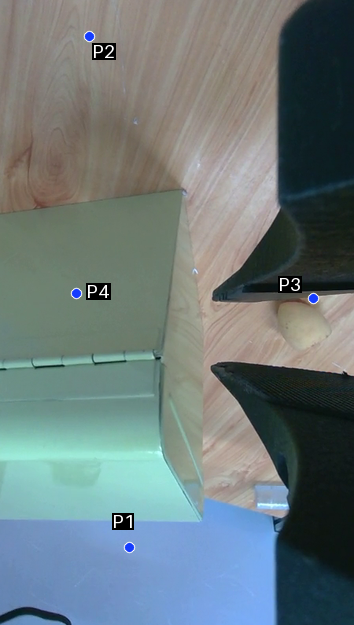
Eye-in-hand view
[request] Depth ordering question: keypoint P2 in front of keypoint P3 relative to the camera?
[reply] yes
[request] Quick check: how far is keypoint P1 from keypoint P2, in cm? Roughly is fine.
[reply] 65 cm
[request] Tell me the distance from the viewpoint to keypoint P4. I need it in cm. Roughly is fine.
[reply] 16 cm
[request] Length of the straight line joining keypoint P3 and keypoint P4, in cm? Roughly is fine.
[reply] 23 cm
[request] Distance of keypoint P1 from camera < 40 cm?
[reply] no
